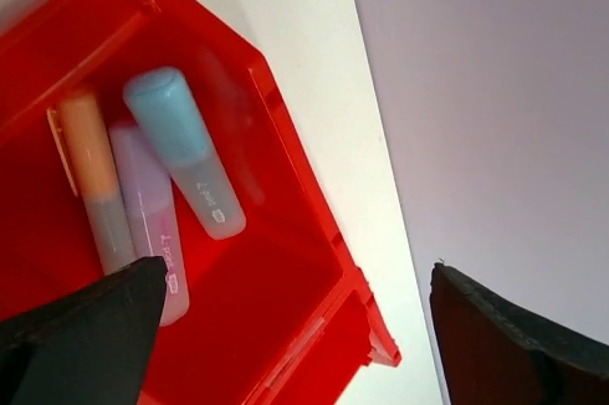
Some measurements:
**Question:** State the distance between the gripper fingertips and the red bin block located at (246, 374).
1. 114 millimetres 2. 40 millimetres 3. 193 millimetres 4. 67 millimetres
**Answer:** 1.

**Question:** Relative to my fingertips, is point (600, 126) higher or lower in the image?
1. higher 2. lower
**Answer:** 1.

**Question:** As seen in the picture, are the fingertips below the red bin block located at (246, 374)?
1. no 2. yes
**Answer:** 1.

